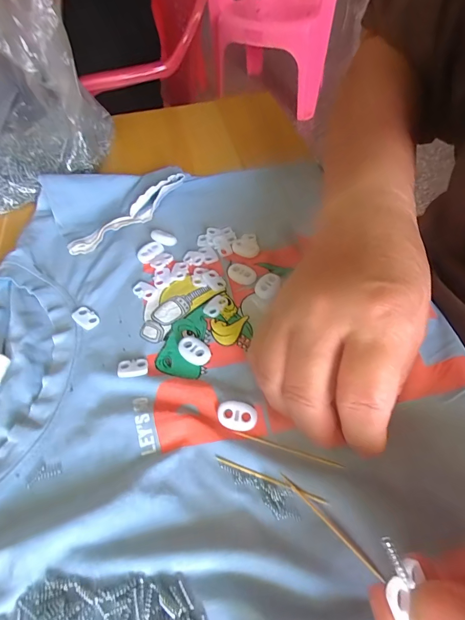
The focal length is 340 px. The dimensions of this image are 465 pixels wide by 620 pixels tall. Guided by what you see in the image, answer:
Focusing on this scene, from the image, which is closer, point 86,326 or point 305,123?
point 86,326

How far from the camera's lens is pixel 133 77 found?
61.1cm

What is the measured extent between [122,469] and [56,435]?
0.045m

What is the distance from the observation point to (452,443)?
7.05 inches

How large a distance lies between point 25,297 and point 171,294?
0.349ft

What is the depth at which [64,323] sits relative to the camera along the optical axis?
0.771ft

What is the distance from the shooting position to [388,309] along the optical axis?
0.135 metres

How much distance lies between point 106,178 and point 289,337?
0.242 metres

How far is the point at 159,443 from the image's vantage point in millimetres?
187

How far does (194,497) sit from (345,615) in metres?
0.080

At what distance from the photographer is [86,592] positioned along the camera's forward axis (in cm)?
15.0

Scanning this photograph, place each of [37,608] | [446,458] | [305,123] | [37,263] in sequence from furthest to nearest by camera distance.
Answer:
1. [305,123]
2. [37,263]
3. [446,458]
4. [37,608]

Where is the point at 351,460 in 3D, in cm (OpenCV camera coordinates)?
(6.3, 8.0, 17.8)

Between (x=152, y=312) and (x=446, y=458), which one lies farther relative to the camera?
(x=152, y=312)

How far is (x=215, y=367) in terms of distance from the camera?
0.700 feet

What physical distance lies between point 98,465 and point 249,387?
0.309ft

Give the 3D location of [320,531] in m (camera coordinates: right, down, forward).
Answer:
(0.043, 0.107, 0.162)

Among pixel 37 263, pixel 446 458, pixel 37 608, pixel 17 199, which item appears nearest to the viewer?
pixel 37 608

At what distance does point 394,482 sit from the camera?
0.561 feet

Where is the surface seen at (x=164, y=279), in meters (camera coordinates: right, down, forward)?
(-0.051, -0.023, 0.254)

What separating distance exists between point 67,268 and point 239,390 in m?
0.170

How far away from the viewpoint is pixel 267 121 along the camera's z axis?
19.97 inches

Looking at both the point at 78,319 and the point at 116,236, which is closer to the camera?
the point at 78,319
